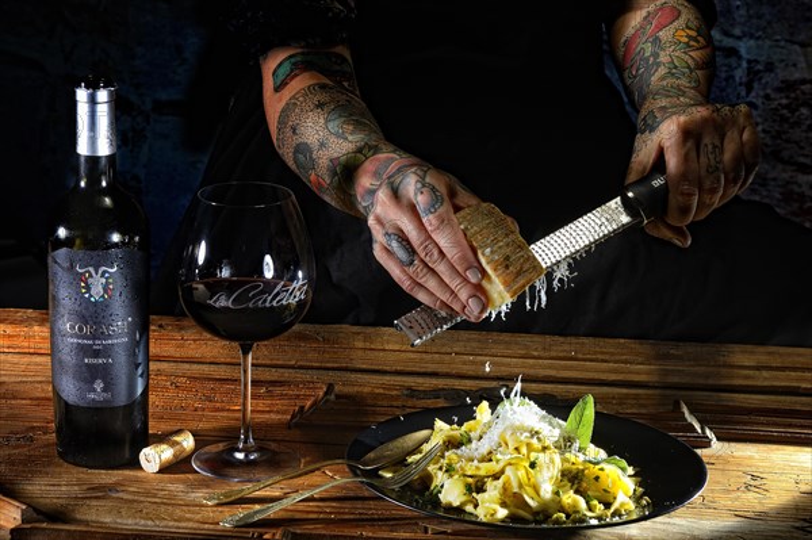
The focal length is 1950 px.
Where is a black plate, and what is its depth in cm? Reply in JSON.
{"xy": [609, 433], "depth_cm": 155.6}
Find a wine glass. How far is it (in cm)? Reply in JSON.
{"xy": [246, 298], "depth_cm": 146.1}
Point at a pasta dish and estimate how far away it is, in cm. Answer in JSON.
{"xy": [527, 467], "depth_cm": 140.2}
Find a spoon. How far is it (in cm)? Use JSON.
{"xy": [366, 464], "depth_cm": 146.9}
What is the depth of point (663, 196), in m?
1.714
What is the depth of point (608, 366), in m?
1.721
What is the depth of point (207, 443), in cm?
153.3
